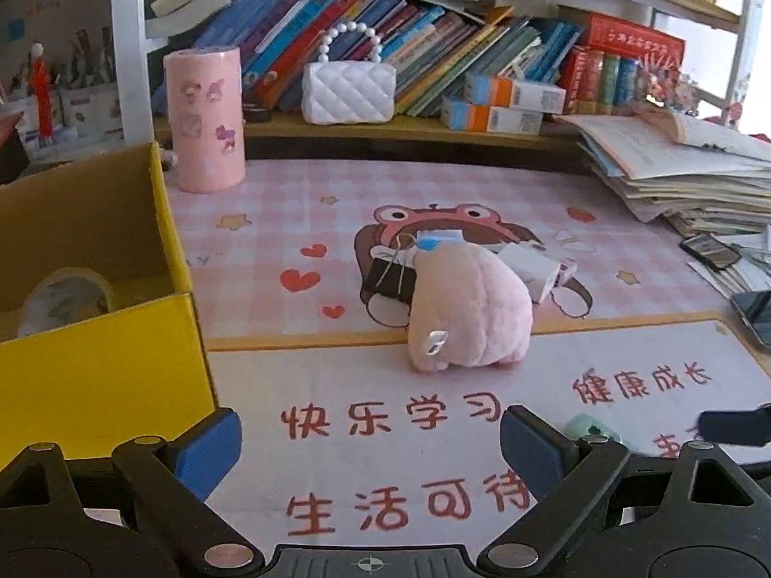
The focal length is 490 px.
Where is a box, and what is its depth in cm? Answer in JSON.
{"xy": [495, 91], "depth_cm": 62.7}
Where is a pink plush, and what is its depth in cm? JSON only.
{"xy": [470, 296], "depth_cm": 28.3}
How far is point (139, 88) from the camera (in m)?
0.545
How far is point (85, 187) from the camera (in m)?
0.313
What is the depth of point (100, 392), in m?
0.181
